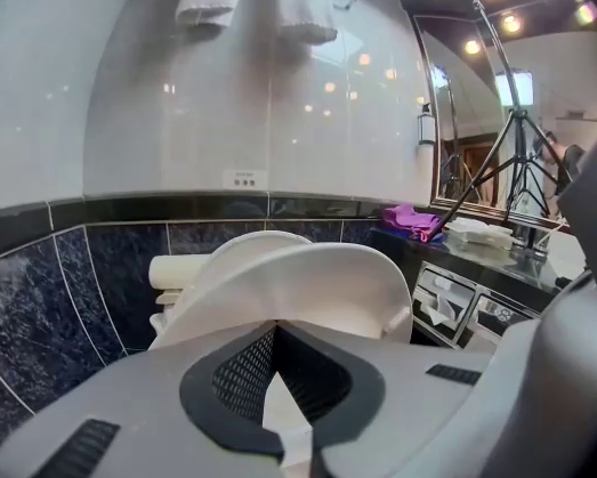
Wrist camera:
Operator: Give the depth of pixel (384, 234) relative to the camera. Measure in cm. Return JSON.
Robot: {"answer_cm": 51.6}
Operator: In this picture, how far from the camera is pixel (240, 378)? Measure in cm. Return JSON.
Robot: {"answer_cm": 7.0}
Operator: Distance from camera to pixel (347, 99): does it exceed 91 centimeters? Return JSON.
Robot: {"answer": false}
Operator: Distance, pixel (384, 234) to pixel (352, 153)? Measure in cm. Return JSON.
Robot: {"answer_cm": 25.9}
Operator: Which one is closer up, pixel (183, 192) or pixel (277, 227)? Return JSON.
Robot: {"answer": "pixel (183, 192)"}
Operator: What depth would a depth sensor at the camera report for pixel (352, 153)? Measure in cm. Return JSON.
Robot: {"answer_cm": 45.7}
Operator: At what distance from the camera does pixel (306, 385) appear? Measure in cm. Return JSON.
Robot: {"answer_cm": 8.0}
